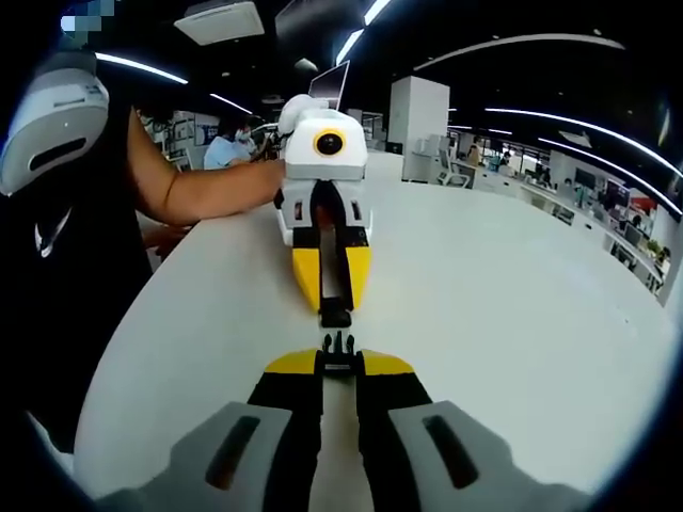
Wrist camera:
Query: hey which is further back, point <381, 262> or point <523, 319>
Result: point <381, 262>
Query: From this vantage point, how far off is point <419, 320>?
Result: 0.168 meters
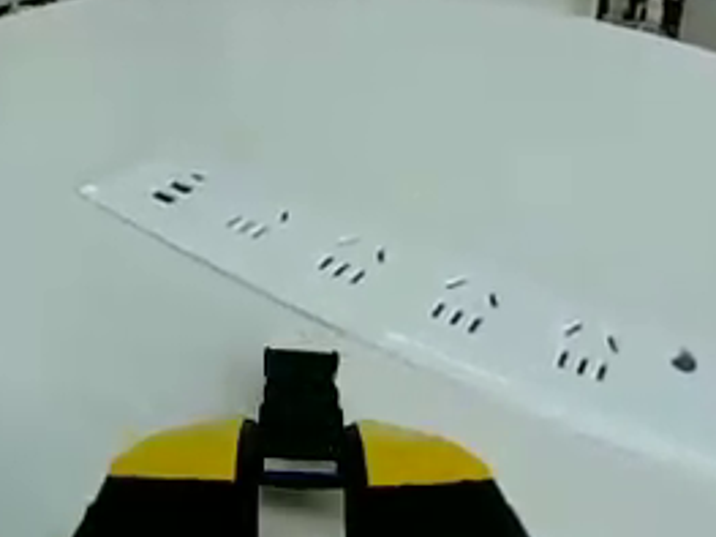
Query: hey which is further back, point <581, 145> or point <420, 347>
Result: point <581, 145>
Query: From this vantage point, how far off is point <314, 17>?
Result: 0.500 meters
